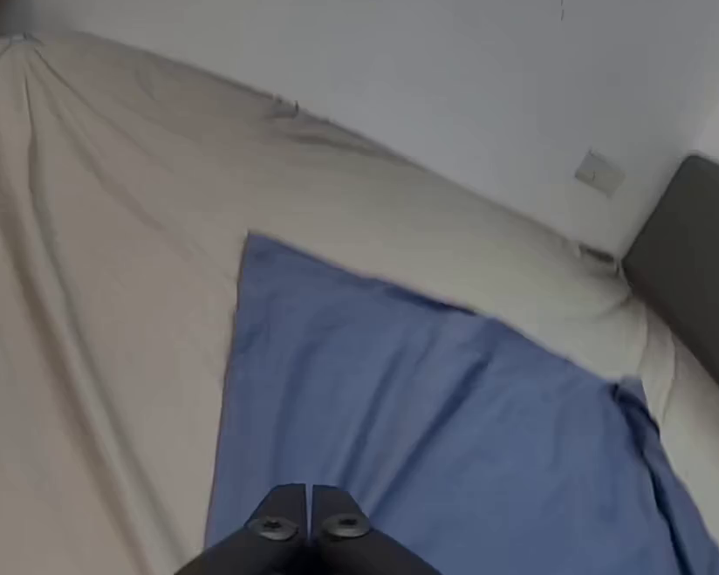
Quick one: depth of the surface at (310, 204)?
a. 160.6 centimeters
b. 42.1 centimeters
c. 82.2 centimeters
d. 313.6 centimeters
c. 82.2 centimeters
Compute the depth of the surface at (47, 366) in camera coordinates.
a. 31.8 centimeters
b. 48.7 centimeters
a. 31.8 centimeters
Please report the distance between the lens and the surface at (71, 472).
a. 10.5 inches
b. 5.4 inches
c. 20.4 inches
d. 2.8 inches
a. 10.5 inches
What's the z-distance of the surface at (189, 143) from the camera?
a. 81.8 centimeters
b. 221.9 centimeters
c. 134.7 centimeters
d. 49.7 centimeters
a. 81.8 centimeters
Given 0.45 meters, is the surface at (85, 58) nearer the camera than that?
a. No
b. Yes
a. No
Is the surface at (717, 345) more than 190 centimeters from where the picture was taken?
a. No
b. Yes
a. No
